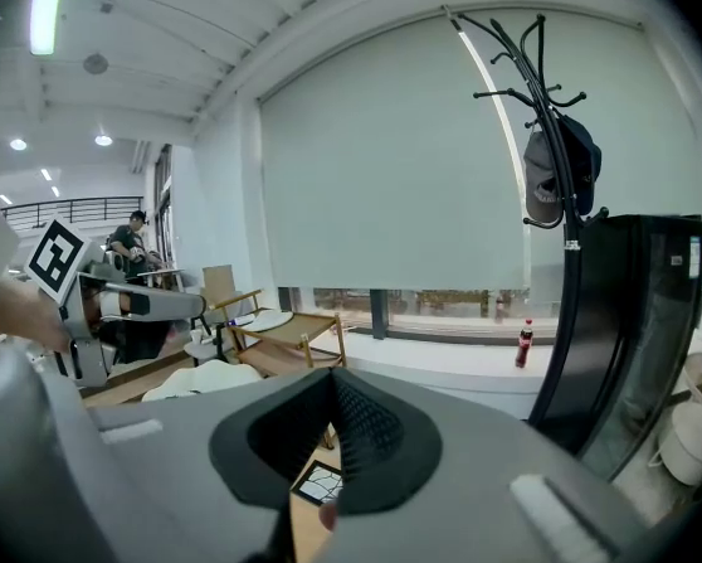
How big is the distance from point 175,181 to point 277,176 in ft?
7.37

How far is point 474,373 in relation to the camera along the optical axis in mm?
755

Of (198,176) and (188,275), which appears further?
(188,275)

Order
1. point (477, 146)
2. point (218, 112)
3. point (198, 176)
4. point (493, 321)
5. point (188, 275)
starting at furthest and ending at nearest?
1. point (188, 275)
2. point (198, 176)
3. point (218, 112)
4. point (493, 321)
5. point (477, 146)

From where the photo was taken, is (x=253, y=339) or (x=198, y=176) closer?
(x=253, y=339)

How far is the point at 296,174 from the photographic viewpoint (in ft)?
3.89

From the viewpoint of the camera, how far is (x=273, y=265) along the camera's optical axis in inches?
57.56

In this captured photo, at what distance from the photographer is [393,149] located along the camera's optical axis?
34.77 inches

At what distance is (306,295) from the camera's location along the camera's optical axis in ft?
5.27

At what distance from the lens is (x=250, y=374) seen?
0.83 m

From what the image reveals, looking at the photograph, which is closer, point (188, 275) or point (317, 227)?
point (317, 227)

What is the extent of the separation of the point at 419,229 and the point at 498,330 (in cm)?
73.5

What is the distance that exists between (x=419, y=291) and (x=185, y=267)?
113.90 inches

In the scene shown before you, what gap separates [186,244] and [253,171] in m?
1.59

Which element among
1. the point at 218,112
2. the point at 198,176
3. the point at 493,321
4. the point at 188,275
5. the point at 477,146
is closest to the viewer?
the point at 477,146

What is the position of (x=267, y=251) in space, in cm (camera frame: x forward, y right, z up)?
(143.9, -67.5, 24.3)

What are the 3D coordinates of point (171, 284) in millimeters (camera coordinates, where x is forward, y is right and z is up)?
(1862, -2301, -56)

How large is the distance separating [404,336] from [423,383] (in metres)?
0.33

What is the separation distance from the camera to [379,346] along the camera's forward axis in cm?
111.1

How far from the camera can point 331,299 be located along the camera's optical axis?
4.777ft

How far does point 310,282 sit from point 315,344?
426 mm

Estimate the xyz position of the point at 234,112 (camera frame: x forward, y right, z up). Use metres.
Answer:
(1.113, -0.975, 1.453)

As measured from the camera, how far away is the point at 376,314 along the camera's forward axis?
1.16 m
